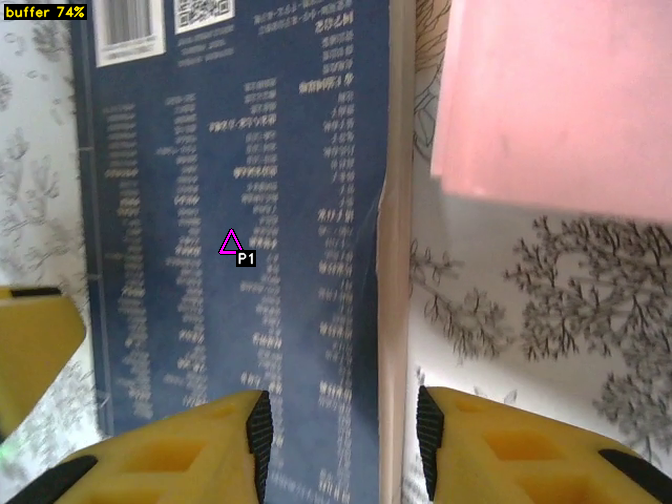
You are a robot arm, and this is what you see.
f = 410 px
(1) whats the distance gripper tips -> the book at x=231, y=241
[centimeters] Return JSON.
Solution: {"estimate_cm": 6}
